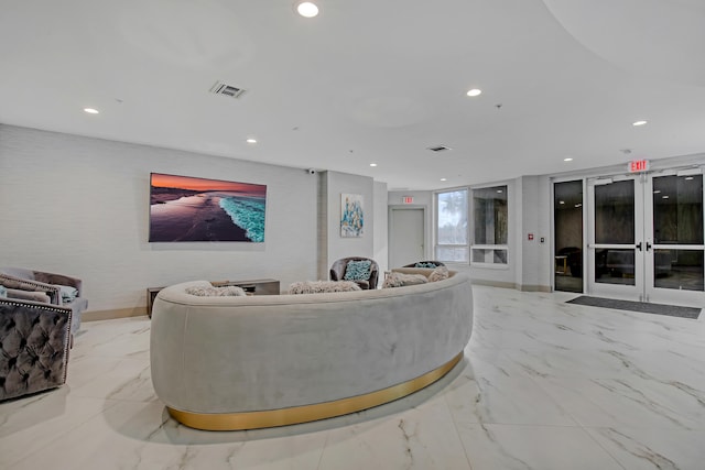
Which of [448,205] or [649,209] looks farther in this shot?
[448,205]

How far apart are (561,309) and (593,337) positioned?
5.33 feet

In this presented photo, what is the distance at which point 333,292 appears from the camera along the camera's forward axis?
2.34m

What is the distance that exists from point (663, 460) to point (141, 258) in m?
5.90

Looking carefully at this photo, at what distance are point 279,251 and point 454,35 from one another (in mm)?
4911

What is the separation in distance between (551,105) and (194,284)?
12.6 ft

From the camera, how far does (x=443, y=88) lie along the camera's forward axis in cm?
314

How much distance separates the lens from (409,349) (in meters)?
2.35

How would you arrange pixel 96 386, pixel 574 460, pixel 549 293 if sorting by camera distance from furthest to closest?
pixel 549 293 → pixel 96 386 → pixel 574 460

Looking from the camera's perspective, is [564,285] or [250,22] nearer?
[250,22]

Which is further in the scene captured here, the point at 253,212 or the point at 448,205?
the point at 448,205

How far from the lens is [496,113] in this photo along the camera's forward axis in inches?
147

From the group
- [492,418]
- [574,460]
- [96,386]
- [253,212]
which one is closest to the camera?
[574,460]

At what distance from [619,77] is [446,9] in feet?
6.34

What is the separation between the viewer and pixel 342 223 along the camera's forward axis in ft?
23.5

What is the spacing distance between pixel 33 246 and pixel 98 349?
6.48ft

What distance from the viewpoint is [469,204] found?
29.2ft

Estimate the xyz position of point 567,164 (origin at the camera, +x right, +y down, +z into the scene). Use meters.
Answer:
(4.12, -1.35, 6.35)

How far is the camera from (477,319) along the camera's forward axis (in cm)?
489

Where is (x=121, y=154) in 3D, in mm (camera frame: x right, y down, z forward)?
(-3416, -1190, 4918)

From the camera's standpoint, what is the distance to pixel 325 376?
2057mm

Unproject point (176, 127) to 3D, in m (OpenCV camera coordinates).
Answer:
(-2.25, -1.38, 4.25)

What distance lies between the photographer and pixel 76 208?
4586 millimetres
